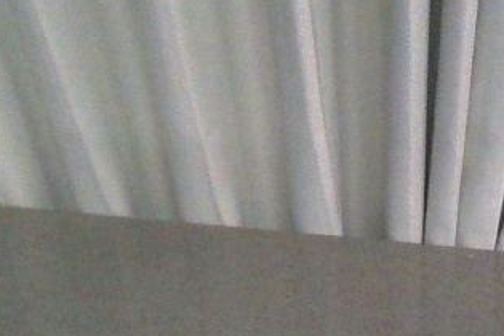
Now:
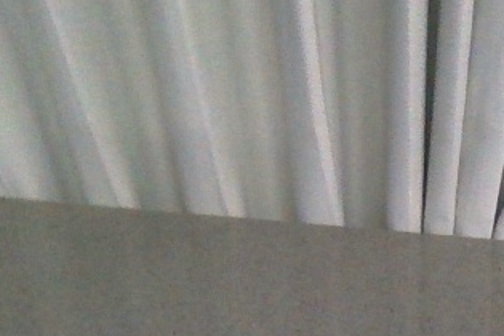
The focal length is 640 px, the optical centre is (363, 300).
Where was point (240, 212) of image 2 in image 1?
[236, 220]
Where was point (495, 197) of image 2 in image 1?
[498, 207]
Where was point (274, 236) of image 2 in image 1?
[270, 246]
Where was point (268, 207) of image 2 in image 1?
[264, 215]
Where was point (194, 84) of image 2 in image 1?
[187, 89]
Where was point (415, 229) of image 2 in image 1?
[416, 239]
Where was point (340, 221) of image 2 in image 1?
[338, 231]
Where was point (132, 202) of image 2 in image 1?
[124, 210]
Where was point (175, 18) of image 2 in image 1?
[167, 21]
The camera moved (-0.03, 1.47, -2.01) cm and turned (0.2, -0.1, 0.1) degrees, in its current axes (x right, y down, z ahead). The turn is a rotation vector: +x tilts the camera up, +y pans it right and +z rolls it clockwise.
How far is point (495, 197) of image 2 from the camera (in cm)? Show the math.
Match in image 1: (498, 207)
Lens distortion: small
Corrected for the turn = (498, 207) rotated by (-0.2, 0.1, -0.1) degrees = (499, 209)
Disparity in y = 209 - 197 = 12 px
Pixels from centre = 209 - 300 = -91 px
Depth = (focal length · move down - pixels from centre · move ahead) / disparity = (640 · 1.47 - (-91) · (-2.01)) / 12 = (940.8 - 182.91) / 12 = 757.89 / 12 = 63.2 cm
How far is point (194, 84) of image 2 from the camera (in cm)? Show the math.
Match in image 1: (187, 89)
Lens distortion: small
Corrected for the turn = (187, 89) rotated by (-0.2, 0.1, -0.1) degrees = (188, 92)
Disparity in y = 92 - 84 = 8 px, too small to triangulate
Depth ≈ 64.4 cm
